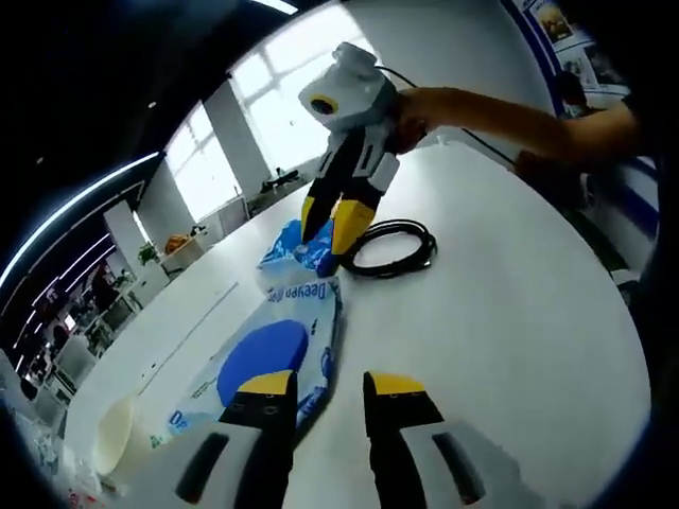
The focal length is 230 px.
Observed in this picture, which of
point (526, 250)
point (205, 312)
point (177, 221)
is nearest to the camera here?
point (526, 250)

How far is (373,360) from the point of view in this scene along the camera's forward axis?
6.79 inches

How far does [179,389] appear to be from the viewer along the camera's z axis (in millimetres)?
208

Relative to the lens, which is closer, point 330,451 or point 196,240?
point 330,451

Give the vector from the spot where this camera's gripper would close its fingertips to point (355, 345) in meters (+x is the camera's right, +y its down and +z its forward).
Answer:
(0.020, 0.019, 0.070)

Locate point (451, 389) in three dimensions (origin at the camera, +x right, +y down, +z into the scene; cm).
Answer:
(7.8, 8.3, 12.2)

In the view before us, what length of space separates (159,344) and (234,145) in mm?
3496

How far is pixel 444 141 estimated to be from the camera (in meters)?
1.101

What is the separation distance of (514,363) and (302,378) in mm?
168

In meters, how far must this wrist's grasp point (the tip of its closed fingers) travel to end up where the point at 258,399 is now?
0.056

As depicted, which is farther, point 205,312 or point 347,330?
point 205,312

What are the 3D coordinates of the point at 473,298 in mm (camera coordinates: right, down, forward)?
(126, 28, 178)

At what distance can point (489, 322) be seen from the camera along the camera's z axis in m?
0.149

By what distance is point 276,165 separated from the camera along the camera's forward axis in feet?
9.543

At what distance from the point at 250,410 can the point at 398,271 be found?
0.735 feet

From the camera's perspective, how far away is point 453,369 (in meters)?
0.134

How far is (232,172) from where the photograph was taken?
3.191 metres

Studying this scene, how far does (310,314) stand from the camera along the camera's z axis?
0.762ft

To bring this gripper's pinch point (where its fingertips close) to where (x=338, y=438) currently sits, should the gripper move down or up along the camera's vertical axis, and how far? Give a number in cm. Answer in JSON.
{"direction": "down", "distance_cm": 6.7}

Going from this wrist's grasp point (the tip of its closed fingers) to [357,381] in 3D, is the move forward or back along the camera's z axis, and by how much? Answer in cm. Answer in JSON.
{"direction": "forward", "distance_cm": 3.6}

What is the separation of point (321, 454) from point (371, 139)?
0.852 ft

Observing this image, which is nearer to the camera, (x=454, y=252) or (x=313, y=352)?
(x=313, y=352)

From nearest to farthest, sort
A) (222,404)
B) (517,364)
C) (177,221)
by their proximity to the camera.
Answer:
(517,364) < (222,404) < (177,221)

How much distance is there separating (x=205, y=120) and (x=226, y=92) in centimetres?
75.3

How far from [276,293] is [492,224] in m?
0.316

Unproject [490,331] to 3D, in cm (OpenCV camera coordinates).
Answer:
(12.2, 5.0, 14.3)

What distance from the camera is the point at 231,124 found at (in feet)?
8.738
